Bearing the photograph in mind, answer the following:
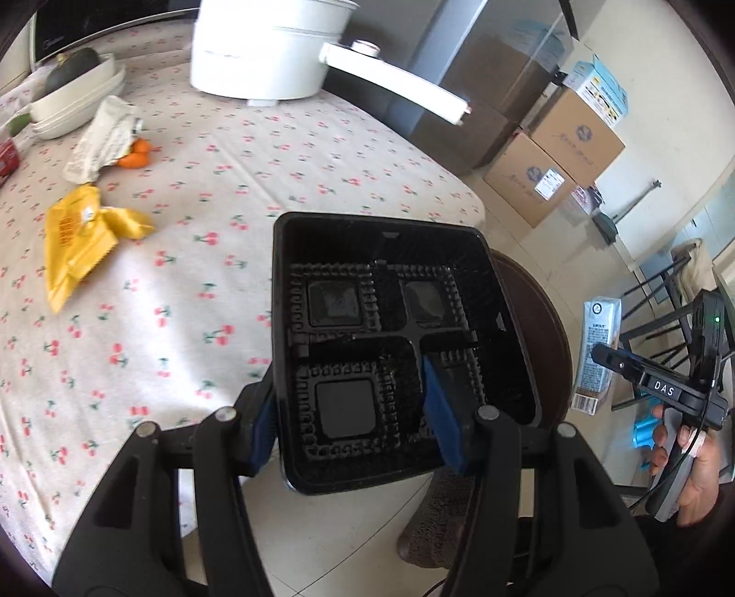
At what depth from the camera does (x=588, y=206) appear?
65.68 inches

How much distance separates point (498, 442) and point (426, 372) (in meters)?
0.047

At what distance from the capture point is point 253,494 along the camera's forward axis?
0.340m

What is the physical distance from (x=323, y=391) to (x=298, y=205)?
6.42 inches

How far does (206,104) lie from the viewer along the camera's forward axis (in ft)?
0.928

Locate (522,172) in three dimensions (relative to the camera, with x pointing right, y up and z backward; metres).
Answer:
(0.696, 0.487, -0.957)

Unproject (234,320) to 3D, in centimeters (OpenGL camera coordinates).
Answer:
(-7.2, -1.9, -15.8)

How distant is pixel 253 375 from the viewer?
14.5 cm

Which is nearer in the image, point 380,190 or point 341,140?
point 380,190

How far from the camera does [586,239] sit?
55.88 inches

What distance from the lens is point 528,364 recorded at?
11.3cm

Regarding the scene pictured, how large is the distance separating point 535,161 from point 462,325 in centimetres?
113.7

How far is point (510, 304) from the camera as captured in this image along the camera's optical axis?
0.128 meters

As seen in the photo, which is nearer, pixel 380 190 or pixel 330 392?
pixel 330 392

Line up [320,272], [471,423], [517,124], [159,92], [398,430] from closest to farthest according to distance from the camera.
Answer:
1. [471,423]
2. [398,430]
3. [320,272]
4. [159,92]
5. [517,124]

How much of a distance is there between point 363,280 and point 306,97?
38.1cm

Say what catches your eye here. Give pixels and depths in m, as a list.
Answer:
- cherry-print tablecloth [193,257]: 0.170 m
- black tray [395,368]: 0.125 m

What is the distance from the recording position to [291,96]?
0.320m
